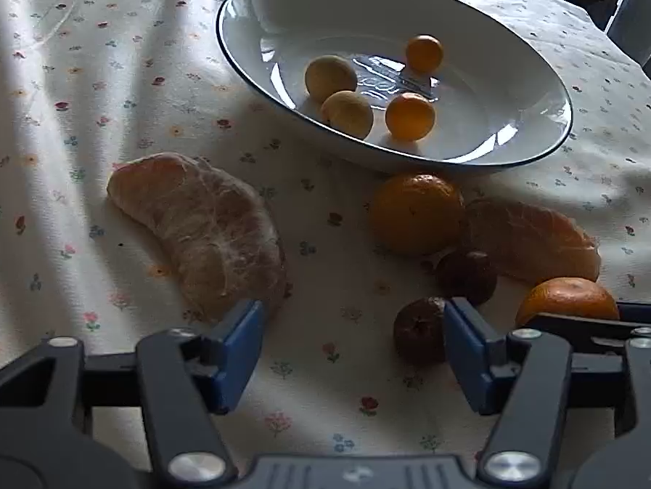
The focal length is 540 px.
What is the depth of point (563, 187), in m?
0.303
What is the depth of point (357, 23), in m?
0.358
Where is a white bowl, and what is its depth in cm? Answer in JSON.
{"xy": [501, 103], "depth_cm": 33.4}
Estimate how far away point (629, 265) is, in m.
0.266
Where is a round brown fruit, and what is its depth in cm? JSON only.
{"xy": [420, 320], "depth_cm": 19.0}
